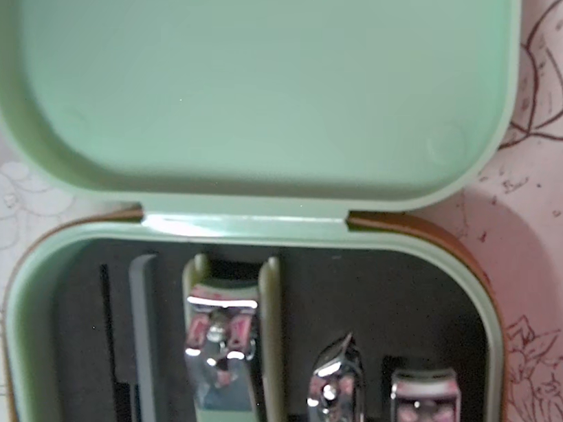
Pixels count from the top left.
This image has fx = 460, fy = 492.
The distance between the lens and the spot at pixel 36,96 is 4.7 inches.
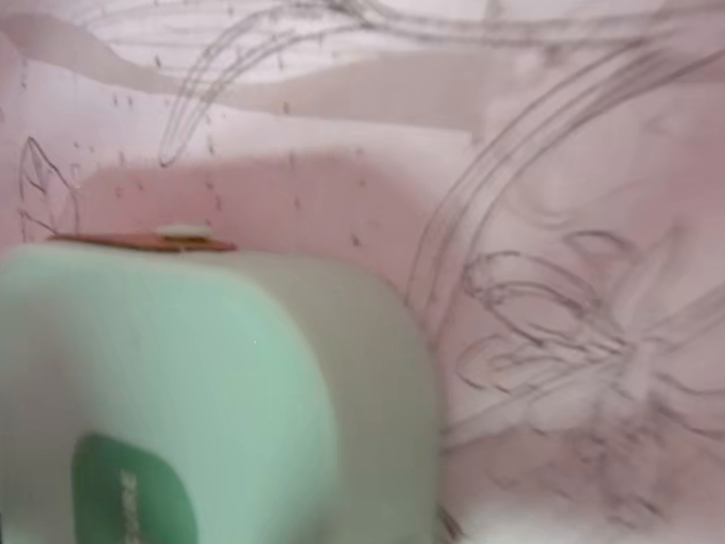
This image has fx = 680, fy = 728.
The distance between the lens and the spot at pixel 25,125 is 7.8 inches.
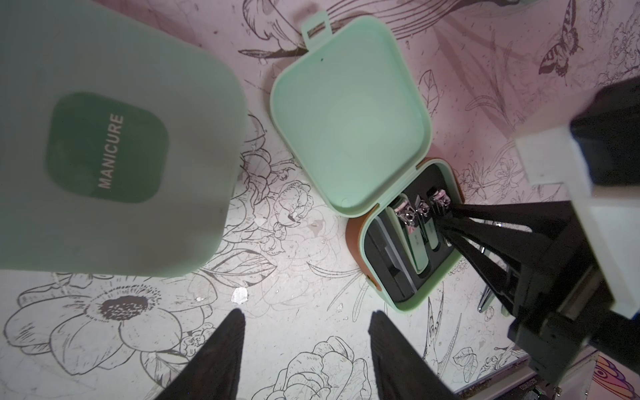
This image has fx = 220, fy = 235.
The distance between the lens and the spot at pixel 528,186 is 10.9 inches.
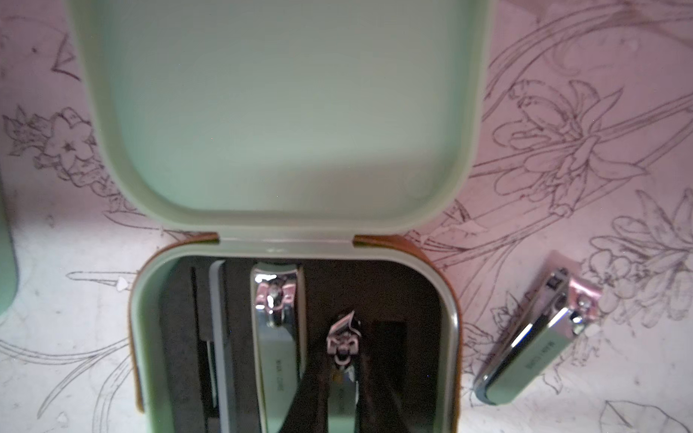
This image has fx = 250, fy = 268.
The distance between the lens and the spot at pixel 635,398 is 4.0 inches.
